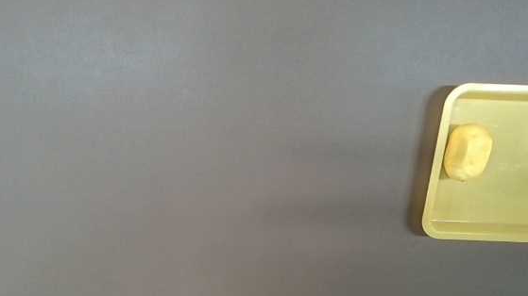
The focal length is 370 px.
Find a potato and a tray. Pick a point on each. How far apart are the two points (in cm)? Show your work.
Potato: pixel (468, 153), depth ≈ 58.4 cm
Tray: pixel (490, 218), depth ≈ 64.2 cm
Difference in the image plane ≈ 13.4 cm
Depth difference = 64.2 - 58.4 = 5.8 cm
Total distance = sqrt(difference in the image plane^2 + depth difference^2) = sqrt(13.4^2 + 5.8^2) = 14.6 cm
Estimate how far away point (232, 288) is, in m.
0.699
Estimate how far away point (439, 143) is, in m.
0.602
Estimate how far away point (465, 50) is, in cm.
57.4
